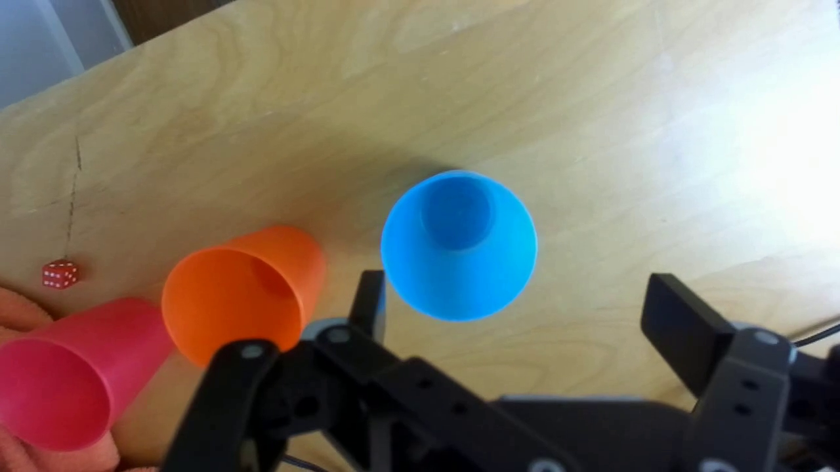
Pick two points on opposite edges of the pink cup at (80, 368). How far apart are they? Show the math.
Physical span ≈ 7.3 cm
Endpoints: (61, 319), (105, 433)
Apparent span = √((105 - 61)² + (433 - 319)²) = 122 px
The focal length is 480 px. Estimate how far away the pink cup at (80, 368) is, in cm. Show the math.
Distance from the camera = focal length · physical span / apparent span = 480 · 7.3 / 122 = 28.7 cm
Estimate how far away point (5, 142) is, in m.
0.324
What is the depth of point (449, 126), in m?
0.301
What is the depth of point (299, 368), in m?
0.111
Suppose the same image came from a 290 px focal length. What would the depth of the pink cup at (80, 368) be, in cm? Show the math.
Distance from the camera = focal length · physical span / apparent span = 290 · 7.3 / 122 = 17.4 cm
